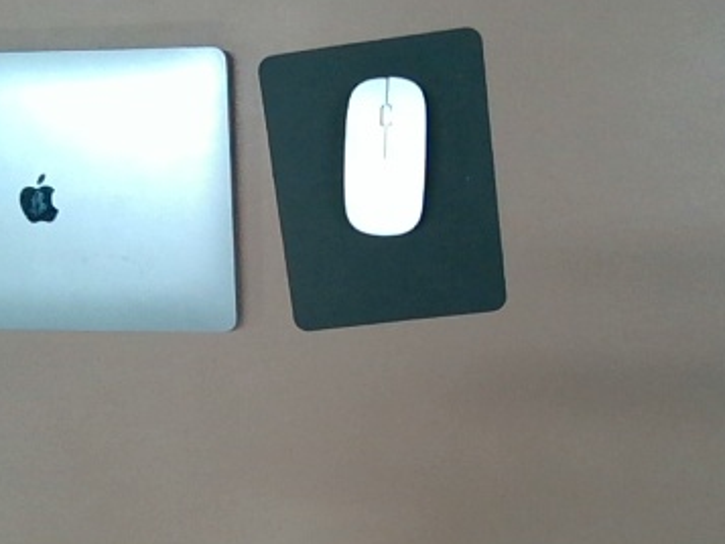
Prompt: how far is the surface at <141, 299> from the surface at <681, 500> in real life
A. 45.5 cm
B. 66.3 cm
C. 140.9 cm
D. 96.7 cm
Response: A

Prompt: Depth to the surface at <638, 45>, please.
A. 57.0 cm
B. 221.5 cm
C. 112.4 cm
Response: A

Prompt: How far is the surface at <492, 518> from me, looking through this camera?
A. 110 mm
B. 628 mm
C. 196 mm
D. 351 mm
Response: B

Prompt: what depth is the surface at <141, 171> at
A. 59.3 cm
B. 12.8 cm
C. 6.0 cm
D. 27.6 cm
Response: A

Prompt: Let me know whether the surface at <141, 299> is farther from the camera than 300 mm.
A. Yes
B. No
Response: A

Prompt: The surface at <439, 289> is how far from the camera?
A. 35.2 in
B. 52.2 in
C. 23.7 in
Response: C

